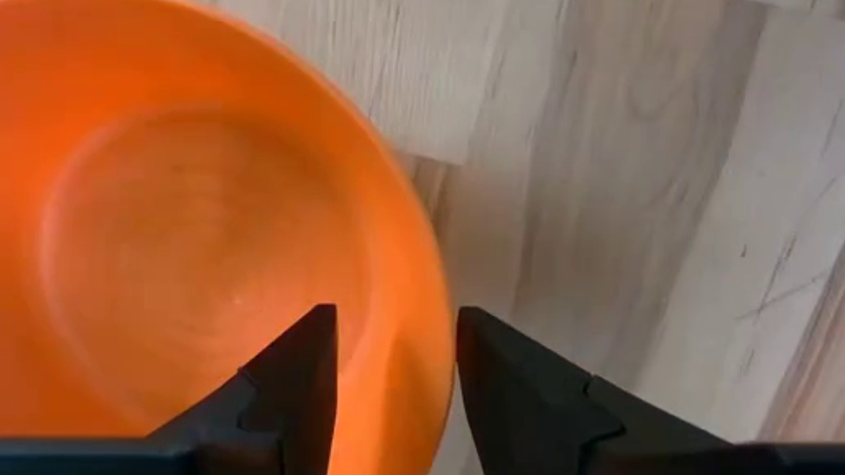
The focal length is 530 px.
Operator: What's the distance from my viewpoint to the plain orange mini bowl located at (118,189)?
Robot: Depth: 0.132 metres.
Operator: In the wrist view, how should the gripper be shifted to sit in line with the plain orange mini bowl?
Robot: 0.070 metres left and 0.023 metres up, roughly.
